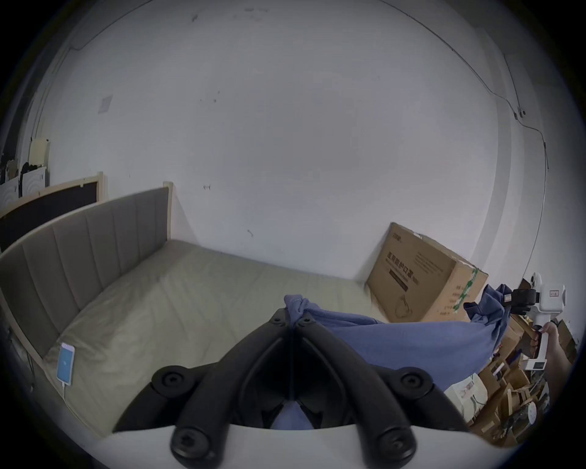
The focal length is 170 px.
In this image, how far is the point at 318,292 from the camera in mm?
970

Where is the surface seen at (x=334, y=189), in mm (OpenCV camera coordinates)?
(253, -280, 1020)

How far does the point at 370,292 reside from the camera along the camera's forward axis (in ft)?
3.612

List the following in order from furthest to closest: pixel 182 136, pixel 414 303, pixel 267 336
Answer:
1. pixel 182 136
2. pixel 414 303
3. pixel 267 336

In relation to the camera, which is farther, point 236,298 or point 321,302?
point 321,302

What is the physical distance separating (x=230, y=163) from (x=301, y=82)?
0.667 metres

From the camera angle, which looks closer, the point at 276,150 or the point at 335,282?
the point at 276,150

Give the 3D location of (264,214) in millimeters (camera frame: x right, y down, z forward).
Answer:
(-175, -127, 1050)

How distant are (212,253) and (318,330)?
1.097 metres

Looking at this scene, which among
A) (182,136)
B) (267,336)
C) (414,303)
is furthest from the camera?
(182,136)

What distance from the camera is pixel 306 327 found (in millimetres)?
84

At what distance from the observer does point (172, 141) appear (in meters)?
0.844

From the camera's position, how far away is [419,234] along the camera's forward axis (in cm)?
114.5

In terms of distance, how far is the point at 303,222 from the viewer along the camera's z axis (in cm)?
108.2

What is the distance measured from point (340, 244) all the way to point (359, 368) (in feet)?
3.708

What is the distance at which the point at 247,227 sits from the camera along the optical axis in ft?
3.511

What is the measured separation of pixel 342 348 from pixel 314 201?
1014mm

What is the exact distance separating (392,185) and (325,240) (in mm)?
602

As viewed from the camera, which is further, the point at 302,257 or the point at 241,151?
the point at 302,257

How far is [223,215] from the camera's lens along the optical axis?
1.037 meters

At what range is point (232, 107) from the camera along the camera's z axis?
812 millimetres

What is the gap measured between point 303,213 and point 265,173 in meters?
0.334

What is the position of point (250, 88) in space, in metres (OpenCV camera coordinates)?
(-0.259, -0.883, 0.773)
